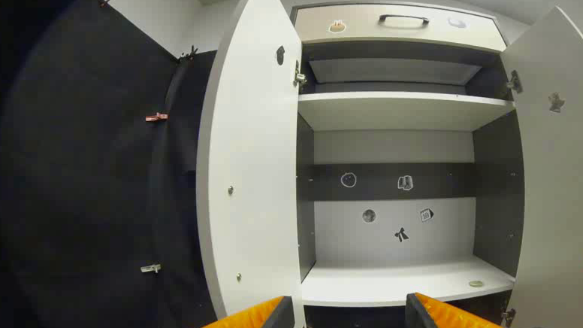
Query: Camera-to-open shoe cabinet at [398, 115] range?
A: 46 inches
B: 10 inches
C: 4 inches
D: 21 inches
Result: D
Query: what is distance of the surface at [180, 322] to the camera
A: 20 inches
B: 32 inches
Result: B
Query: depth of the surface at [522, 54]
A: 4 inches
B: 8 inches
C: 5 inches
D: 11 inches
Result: D
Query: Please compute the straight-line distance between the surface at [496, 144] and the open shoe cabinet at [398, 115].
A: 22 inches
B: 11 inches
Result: B
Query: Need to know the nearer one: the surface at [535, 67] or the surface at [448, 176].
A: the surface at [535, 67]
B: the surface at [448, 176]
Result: A
